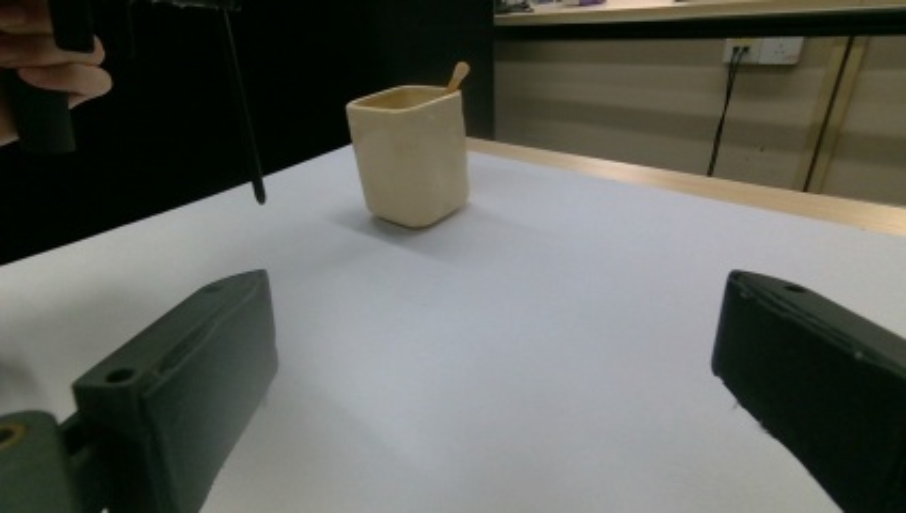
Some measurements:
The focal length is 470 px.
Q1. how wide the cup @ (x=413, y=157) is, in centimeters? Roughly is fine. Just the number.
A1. 10

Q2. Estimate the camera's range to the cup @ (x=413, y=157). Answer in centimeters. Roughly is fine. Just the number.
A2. 39

